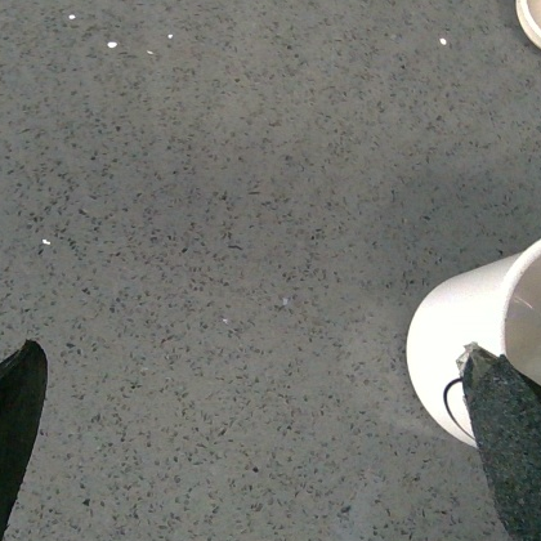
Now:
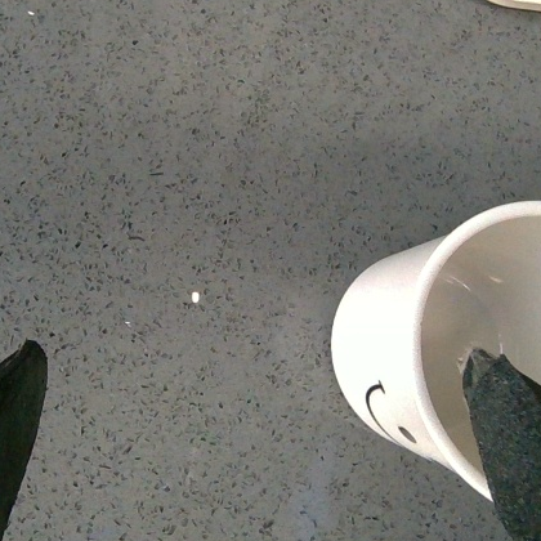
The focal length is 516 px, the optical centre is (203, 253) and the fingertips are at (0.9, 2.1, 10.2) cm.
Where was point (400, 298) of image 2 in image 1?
[479, 301]
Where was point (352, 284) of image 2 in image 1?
[425, 298]
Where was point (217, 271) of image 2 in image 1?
[304, 279]
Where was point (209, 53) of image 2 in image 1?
[301, 91]
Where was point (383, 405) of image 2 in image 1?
[459, 401]
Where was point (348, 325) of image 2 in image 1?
[424, 331]
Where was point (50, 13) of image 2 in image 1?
[166, 53]
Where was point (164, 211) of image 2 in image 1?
[259, 225]
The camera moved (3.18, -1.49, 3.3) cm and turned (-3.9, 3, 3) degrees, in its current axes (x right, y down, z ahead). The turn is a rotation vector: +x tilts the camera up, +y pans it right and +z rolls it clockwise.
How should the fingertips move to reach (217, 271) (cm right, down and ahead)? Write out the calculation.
Same point in image 1: (304, 279)
Lens distortion: small
Corrected for the turn = (304, 279) rotated by (3.9, -3, -3) degrees = (276, 239)
Shift in x = 276 − 217 = 59 px
Pixels from centre = 276 − 203 = 73 px
Depth = (focal length × move right − pixels from centre × move ahead) / shift = (516 × 3.18 − 73 × 3.3) / 59 = (1640.88 − 240.9) / 59 = 1399.98 / 59 = 23.7 cm
Right of the camera = (x − centre x) × depth / focal length = (217 − 203) × 23.7 / 516 = 0.6 cm
Down from the camera = (y − centre y) × depth / focal length = (271 − 253) × 23.7 / 516 = 0.8 cm
Offset = (right, down, depth) − fingertips = (0.6, 0.8, 23.7) − (0.9, 2.1, 10.2) = (-0.3, -1.3, 13.5) cm
Between the fingers? no
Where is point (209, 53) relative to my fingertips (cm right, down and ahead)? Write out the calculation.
Same point in image 1: (301, 91)
Lens distortion: small
Corrected for the turn = (301, 91) rotated by (3.9, -3, -3) degrees = (266, 49)
Shift in x = 266 − 209 = 57 px
Pixels from centre = 266 − 203 = 63 px
Depth = (focal length × move right − pixels from centre × move ahead) / shift = (516 × 3.18 − 63 × 3.3) / 57 = (1640.88 − 207.9) / 57 = 1432.98 / 57 = 25.1 cm
Right of the camera = (x − centre x) × depth / focal length = (209 − 203) × 25.1 / 516 = 0.3 cm
Down from the camera = (y − centre y) × depth / focal length = (53 − 253) × 25.1 / 516 = -9.7 cm
Offset = (right, down, depth) − fingertips = (0.3, -9.7, 25.1) − (0.9, 2.1, 10.2) = (-0.6, -11.8, 14.9) cm
Between the fingers? no
